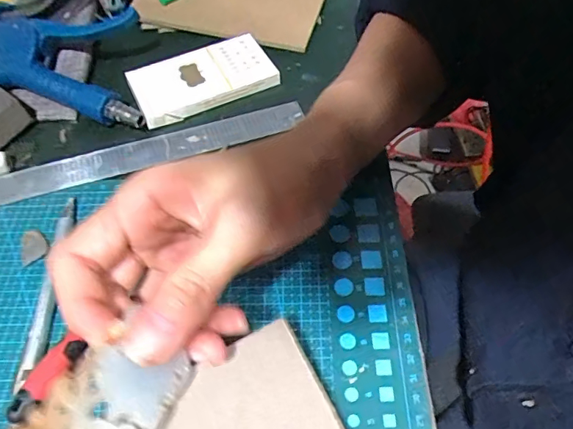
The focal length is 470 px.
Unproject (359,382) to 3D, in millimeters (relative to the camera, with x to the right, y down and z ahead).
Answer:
(36, 83, 233)

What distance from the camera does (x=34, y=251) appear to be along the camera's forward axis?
0.922ft

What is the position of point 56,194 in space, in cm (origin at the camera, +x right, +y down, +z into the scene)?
(-15.1, -1.3, 30.8)

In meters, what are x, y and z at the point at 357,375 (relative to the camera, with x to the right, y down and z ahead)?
(0.035, 0.081, 0.234)

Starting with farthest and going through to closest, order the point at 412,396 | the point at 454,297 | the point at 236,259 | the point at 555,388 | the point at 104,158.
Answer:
1. the point at 454,297
2. the point at 104,158
3. the point at 555,388
4. the point at 412,396
5. the point at 236,259

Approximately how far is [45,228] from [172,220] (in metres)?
0.148

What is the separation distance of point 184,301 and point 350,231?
142 millimetres

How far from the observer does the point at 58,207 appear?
0.994 ft

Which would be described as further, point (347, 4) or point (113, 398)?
point (347, 4)

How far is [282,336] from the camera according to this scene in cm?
20.7

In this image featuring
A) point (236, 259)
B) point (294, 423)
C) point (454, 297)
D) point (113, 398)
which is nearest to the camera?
point (113, 398)

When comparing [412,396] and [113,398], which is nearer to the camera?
[113,398]

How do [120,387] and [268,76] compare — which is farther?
[268,76]

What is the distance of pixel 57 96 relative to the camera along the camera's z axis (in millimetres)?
350

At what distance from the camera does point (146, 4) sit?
1.352 ft

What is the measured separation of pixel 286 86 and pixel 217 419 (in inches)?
10.19

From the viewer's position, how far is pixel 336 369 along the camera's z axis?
0.776 feet

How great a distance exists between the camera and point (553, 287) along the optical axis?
27.8 cm

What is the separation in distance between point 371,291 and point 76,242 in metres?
0.154

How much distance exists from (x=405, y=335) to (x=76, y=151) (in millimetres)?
255

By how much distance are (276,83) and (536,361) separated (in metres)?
0.259

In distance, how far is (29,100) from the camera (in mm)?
355

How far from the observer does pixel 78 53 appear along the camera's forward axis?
382 millimetres
